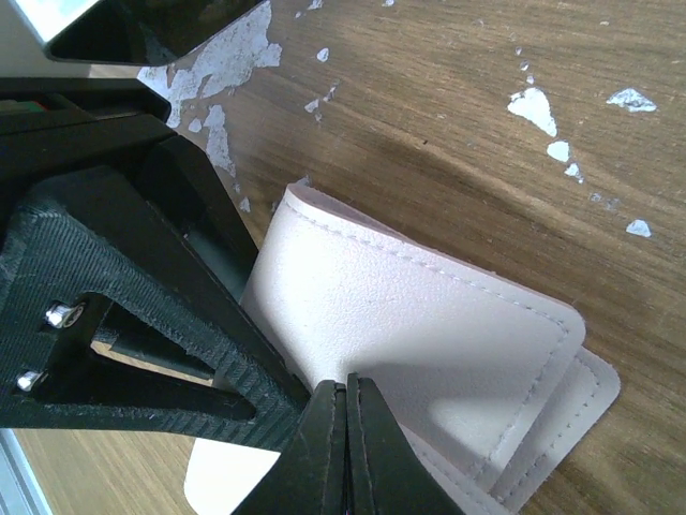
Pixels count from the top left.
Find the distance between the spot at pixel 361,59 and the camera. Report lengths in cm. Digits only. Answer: 12.3
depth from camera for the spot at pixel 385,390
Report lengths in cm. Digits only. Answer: 9.2
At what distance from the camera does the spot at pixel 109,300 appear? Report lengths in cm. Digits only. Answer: 9.8
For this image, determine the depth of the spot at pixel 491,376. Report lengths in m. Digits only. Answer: 0.084
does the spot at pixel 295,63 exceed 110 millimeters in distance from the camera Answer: Yes
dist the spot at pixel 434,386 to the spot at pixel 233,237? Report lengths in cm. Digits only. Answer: 6.2
